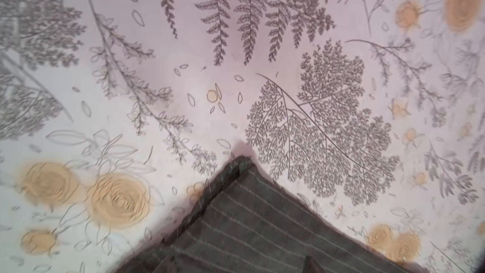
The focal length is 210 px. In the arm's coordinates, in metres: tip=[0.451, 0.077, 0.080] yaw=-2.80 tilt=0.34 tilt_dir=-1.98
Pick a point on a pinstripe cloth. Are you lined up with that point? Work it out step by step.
Pinstripe cloth: pixel (240, 245)
Where the gripper would land: (219, 206)
Error right in the picture ≈ 0.016 m
Error up in the picture ≈ -0.035 m
Picture right, in the arm's axes = (cos(yaw), sin(yaw)) = (cos(-2.80), sin(-2.80)) = (-0.942, -0.335)
Picture up, in the arm's axes = (-sin(yaw), cos(yaw)) = (0.335, -0.942)
Move = error right × picture right + error up × picture up = 0.016 × (-0.942, -0.335) + (-0.035) × (0.335, -0.942) = (-0.027, 0.028) m
Goal = tip + move = (0.451, 0.077) + (-0.027, 0.028) = (0.424, 0.105) m
Length of the move = √((-0.027)² + 0.028²) = 0.039 m
Lined up (within 0.02 m)? 0.039 ≥ 0.02, so no
